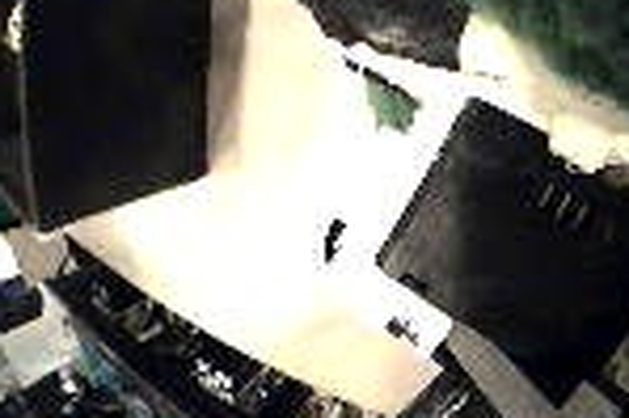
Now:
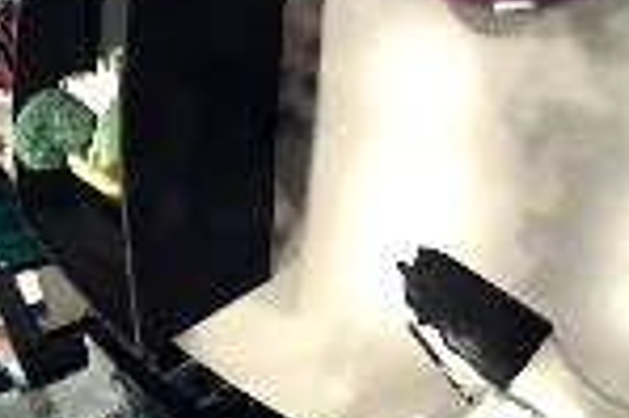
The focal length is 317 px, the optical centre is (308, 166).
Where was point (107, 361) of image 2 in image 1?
[59, 305]
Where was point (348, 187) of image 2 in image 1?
[284, 53]
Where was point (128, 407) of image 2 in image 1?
[83, 355]
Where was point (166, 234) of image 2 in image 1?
[71, 82]
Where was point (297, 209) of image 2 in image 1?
[232, 88]
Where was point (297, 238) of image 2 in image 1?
[232, 123]
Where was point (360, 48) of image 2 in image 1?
out of view
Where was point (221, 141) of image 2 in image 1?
out of view
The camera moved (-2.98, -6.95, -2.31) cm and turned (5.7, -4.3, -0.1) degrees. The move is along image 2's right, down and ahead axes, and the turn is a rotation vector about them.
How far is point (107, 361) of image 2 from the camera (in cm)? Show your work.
In image 1: (59, 305)
Lens distortion: too large to triangulate
Depth ≈ 44.9 cm
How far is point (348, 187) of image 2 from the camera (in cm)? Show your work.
In image 1: (284, 53)
Lens distortion: small
Without the rotation = (284, 53) rotated by (-5.7, 4.3, 0.1) degrees = (308, 88)
Parallax in y = 88 - 187 = -99 px
Pixels from centre = 88 - 166 = -78 px
Depth = (focal length × move down - pixels from centre × move ahead) / parallax = (317 × (-6.95) - (-78) × (-2.31)) / (-99) = (-2203.15 - 180.18) / (-99) = -2383.33 / (-99) = 24.1 cm
